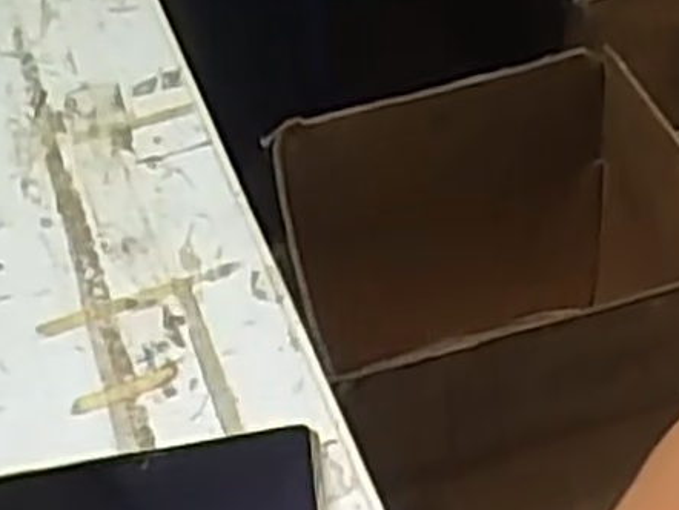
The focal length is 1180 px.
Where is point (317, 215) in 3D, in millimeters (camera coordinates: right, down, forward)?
(-23, -41, 1245)

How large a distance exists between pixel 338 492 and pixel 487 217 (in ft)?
2.751

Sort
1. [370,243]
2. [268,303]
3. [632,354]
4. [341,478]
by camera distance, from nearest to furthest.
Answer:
[341,478]
[268,303]
[632,354]
[370,243]

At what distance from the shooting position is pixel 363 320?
138.9 cm

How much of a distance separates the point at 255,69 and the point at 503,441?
49.6 cm

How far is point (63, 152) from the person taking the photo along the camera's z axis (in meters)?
0.693

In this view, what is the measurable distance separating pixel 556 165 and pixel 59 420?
83.8cm

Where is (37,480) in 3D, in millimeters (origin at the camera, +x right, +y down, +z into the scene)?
(-132, 99, 530)

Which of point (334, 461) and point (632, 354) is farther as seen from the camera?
point (632, 354)

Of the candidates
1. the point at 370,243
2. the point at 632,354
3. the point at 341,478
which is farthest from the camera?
the point at 370,243

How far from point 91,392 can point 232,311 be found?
3.05 inches

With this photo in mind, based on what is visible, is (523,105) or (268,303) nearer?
(268,303)

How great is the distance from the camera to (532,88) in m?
1.177

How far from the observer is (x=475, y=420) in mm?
1042

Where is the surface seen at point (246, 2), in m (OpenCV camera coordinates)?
(-0.092, -0.254, 1.201)

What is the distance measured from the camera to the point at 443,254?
1350mm

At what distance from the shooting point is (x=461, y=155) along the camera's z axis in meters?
1.242

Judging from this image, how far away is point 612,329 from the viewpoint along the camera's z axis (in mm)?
987

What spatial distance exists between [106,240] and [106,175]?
0.175ft

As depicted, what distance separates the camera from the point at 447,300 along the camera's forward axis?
1404 millimetres

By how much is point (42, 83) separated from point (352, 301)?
0.678 meters

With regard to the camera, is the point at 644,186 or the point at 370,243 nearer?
the point at 644,186

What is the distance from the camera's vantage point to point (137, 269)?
0.622 metres
